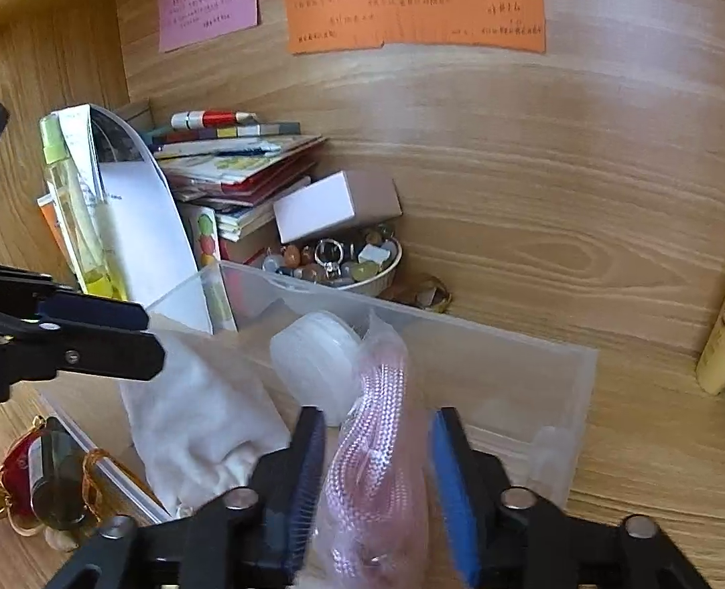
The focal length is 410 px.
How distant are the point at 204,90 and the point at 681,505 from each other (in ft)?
1.727

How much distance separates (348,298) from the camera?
23.5 cm

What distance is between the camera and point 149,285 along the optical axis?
0.361 metres

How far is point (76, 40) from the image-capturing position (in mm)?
327

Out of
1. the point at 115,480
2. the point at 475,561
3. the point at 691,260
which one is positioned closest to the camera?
the point at 475,561

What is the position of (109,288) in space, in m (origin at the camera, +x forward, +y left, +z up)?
(0.368, 0.259, 0.009)

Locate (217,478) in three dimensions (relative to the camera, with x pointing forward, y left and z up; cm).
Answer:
(16.3, 6.5, -8.1)

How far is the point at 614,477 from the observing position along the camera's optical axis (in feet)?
0.626

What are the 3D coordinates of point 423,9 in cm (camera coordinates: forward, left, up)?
(24.5, -4.2, 20.7)

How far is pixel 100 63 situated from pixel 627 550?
0.586 m

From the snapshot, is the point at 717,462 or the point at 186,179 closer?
the point at 717,462

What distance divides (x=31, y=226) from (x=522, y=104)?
0.490 metres

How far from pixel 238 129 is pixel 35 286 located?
0.215m

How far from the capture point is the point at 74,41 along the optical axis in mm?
325

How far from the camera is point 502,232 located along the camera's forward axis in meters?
0.307

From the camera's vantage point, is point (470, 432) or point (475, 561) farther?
point (470, 432)

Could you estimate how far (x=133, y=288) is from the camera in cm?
38.1

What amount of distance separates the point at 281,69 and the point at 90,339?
0.966 feet

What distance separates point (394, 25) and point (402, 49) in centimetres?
2.1

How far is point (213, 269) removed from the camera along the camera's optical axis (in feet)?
0.950

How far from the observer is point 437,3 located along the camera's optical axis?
0.238m

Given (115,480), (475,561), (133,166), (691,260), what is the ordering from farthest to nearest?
(133,166) → (691,260) → (115,480) → (475,561)

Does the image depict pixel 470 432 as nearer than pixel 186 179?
Yes
